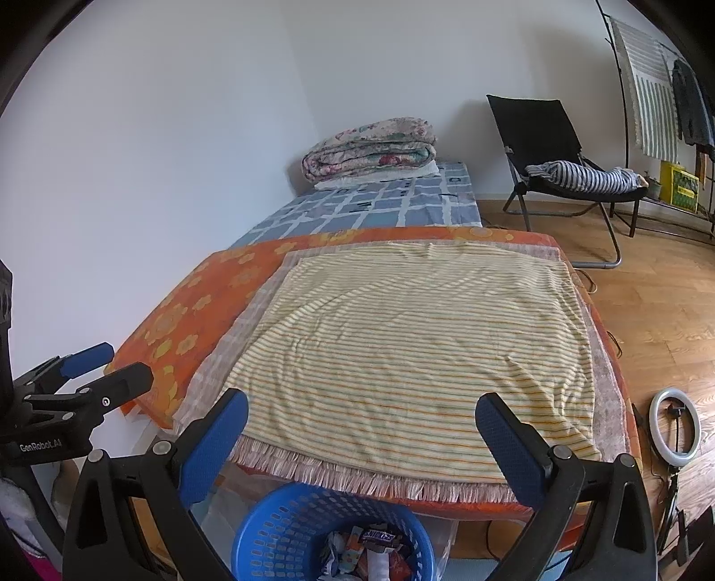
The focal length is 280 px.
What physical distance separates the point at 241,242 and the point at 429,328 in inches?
37.94

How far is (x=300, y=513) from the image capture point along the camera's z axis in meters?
0.34

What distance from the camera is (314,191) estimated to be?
1527 mm

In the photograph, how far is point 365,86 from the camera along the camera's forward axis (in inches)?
55.74

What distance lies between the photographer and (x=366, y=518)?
40.6 centimetres

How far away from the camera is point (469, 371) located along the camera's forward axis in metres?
0.32

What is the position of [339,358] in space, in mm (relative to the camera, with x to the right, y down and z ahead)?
(-28, 68, 388)

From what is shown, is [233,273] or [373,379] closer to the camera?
[373,379]

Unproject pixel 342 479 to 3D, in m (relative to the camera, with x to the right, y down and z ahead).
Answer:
(-0.019, 0.182, 0.257)

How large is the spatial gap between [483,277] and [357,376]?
293 mm

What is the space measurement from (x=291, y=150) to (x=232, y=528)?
1.79m

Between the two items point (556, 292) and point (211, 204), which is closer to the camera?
point (556, 292)

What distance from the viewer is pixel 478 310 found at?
0.40 metres

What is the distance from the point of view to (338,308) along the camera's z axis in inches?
18.53

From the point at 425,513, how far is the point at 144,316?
96.7 centimetres

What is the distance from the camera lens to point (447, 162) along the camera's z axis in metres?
1.53

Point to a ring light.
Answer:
(674, 428)

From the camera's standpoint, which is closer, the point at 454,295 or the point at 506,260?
the point at 454,295
